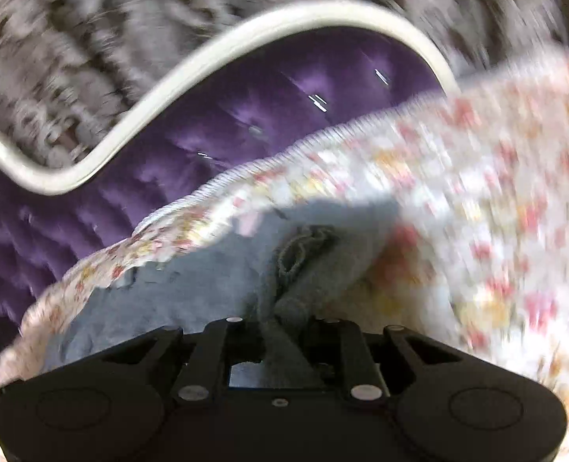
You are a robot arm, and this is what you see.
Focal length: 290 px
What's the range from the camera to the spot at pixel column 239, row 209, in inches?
12.7 inches
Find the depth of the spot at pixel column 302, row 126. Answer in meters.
0.384 meters
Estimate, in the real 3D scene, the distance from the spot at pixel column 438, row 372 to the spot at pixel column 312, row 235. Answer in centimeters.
11.7 centimeters
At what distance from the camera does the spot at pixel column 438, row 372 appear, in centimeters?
5.9 centimeters
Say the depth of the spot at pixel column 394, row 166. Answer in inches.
10.0 inches
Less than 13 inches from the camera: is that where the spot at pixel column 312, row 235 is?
Yes
